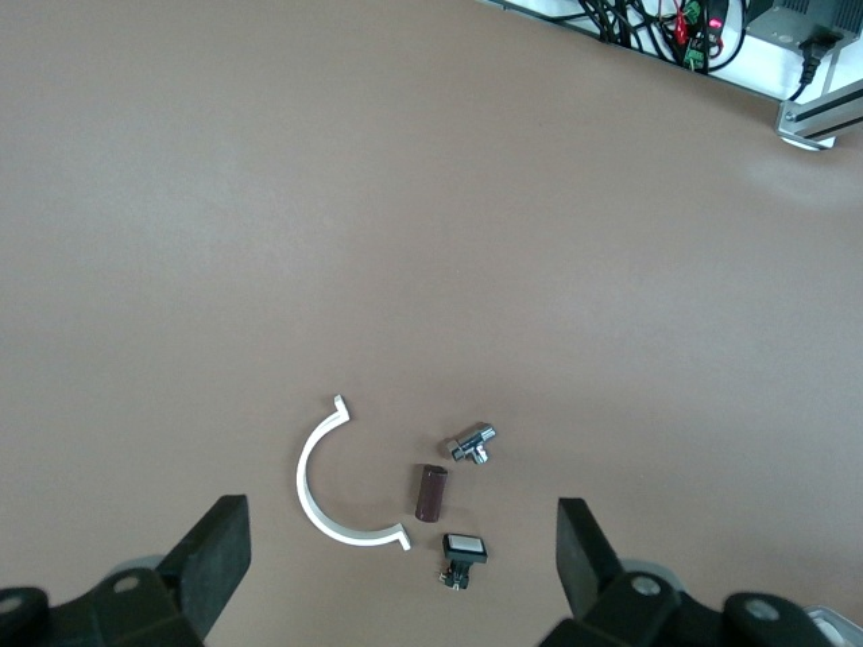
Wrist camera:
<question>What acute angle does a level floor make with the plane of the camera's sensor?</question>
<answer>8°</answer>
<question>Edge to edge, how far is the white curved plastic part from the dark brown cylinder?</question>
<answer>2.1 cm</answer>
